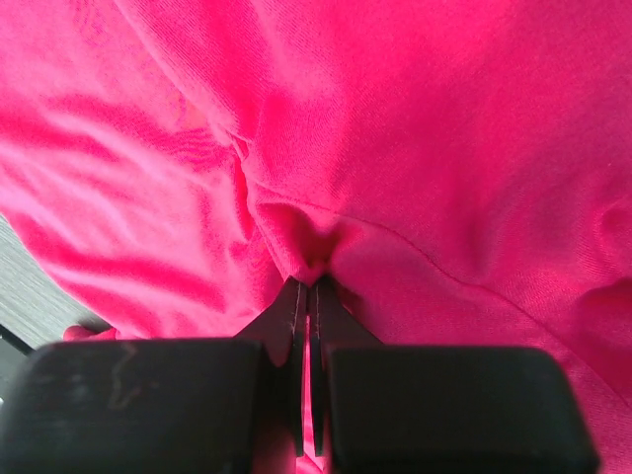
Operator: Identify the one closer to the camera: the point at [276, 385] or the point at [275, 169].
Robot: the point at [276, 385]
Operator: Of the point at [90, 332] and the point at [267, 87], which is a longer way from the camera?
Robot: the point at [90, 332]
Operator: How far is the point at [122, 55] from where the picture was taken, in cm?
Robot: ~13.5 cm
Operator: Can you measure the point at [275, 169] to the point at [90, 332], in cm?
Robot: ~19.2 cm
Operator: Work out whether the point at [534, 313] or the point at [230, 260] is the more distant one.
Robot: the point at [230, 260]
